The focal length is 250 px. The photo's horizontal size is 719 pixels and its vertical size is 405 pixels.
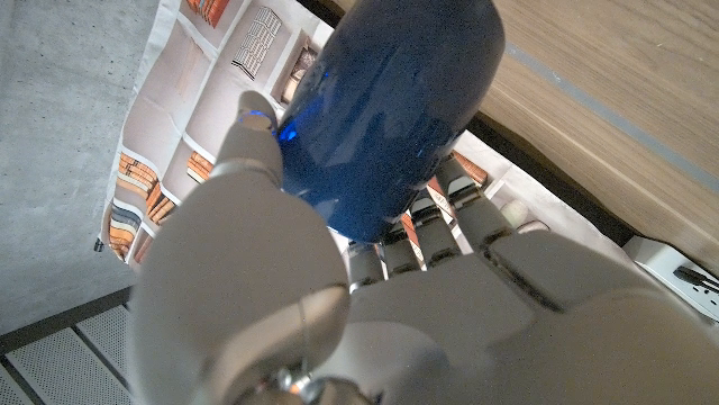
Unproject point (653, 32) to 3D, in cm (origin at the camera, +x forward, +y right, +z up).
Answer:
(16.0, 18.7, 10.8)

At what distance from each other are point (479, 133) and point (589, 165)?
0.18 meters

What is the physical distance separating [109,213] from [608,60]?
107.7 cm

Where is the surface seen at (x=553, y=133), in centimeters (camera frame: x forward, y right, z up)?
(36.0, 27.9, 10.9)

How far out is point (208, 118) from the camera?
61.5 centimetres

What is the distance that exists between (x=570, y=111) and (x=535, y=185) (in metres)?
0.17

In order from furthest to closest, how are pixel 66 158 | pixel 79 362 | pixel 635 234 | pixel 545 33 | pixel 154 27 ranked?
1. pixel 79 362
2. pixel 66 158
3. pixel 154 27
4. pixel 635 234
5. pixel 545 33

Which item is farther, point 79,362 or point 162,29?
point 79,362

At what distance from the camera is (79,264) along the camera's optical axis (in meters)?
1.06

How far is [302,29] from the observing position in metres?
0.52

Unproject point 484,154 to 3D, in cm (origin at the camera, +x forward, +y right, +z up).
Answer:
(45.5, 22.7, 10.1)

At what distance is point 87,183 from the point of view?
899 millimetres

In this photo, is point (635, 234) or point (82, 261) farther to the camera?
point (82, 261)

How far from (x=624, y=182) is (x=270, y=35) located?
67.1 centimetres

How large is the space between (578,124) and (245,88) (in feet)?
2.02

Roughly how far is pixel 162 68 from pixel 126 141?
210 millimetres

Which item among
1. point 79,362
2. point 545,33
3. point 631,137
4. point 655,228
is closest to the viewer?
point 545,33

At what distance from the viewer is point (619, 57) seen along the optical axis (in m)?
0.19

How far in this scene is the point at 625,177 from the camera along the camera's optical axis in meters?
0.33

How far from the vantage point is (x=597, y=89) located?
0.23 metres

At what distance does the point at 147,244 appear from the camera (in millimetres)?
723

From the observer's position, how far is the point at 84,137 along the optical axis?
0.81 meters

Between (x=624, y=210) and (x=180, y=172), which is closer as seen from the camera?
(x=624, y=210)
